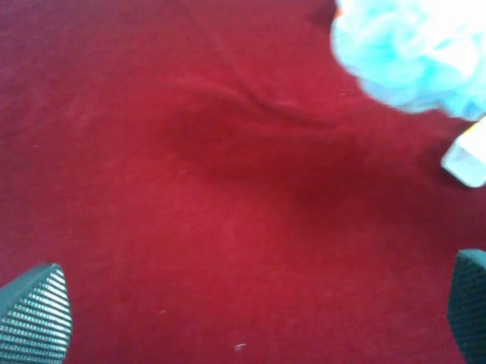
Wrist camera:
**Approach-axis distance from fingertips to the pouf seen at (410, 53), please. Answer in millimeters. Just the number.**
199

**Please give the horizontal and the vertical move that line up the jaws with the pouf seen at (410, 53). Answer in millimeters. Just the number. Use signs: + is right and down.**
[+102, -31]

